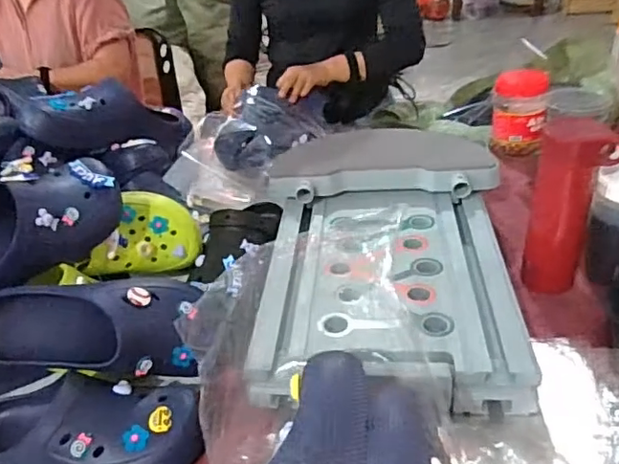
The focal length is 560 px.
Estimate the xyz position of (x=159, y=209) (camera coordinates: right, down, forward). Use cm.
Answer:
(-21.5, -3.1, 80.0)

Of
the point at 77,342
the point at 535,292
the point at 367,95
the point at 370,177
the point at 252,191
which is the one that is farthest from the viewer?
the point at 367,95

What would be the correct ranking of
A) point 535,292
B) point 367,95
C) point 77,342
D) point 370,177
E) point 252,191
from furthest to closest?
point 367,95 > point 252,191 > point 370,177 > point 535,292 > point 77,342

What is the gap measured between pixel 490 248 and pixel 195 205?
0.49 metres

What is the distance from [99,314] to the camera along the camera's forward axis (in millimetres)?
583

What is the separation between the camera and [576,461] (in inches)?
20.71

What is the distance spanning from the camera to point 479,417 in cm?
59.2

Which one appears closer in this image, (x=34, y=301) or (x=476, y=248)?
(x=34, y=301)

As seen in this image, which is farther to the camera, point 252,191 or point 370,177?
point 252,191

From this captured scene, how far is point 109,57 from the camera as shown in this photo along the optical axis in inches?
62.05

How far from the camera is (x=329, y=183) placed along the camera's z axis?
2.861 feet

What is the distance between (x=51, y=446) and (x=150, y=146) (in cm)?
58.6

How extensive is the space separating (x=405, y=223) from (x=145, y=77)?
63.14 inches

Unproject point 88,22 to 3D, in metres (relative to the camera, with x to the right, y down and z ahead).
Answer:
(-0.609, -0.576, 1.541)

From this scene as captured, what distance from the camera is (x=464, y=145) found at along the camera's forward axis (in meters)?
1.02

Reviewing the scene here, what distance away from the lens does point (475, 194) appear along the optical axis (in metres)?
0.85

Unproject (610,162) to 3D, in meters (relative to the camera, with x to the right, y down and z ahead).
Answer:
(0.336, -0.078, 0.650)

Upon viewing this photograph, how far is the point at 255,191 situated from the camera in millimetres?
1020

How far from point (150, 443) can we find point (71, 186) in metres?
0.33

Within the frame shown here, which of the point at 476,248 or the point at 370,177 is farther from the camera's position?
the point at 370,177

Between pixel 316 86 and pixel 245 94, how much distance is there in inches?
7.05

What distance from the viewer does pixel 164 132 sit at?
3.351 ft

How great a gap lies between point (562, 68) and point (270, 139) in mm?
793
